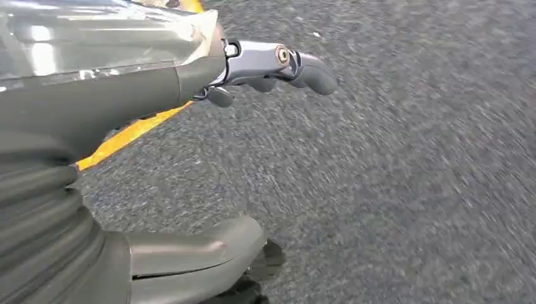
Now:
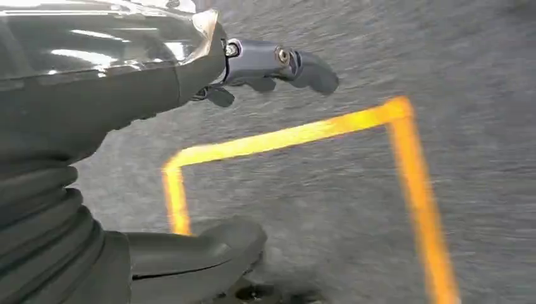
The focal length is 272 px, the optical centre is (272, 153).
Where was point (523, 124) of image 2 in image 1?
[475, 139]
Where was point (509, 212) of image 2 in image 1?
[465, 221]
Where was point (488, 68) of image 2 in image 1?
[444, 88]
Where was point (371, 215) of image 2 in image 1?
[339, 224]
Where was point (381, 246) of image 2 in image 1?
[349, 254]
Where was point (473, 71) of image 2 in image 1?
[431, 91]
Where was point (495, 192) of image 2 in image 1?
[453, 202]
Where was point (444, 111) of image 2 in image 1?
[406, 127]
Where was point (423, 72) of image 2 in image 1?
[387, 90]
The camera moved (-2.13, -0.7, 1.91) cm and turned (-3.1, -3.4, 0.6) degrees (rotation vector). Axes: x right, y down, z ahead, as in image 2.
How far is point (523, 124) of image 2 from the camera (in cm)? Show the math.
Match in image 1: (475, 139)
Lens distortion: small
With the camera's turn undone = (475, 139) rotated by (3.1, 3.4, -0.6) degrees = (502, 121)
Disparity in x = 502 - 523 = -21 px
Pixels from centre = 502 - 272 = 230 px
Depth = (focal length · move right - pixels from centre · move ahead) / disparity = (272 · (-2.13) - 230 · 1.91) / (-21) = (-579.36 - 439.3) / (-21) = -1018.66 / (-21) = 48.5 cm
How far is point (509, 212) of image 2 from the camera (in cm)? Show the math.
Match in image 1: (465, 221)
Lens distortion: small
With the camera's turn undone = (465, 221) rotated by (3.1, 3.4, -0.6) degrees = (488, 206)
Disparity in x = 488 - 509 = -21 px
Pixels from centre = 488 - 272 = 216 px
Depth = (focal length · move right - pixels from centre · move ahead) / disparity = (272 · (-2.13) - 216 · 1.91) / (-21) = (-579.36 - 412.56) / (-21) = -991.92 / (-21) = 47.2 cm
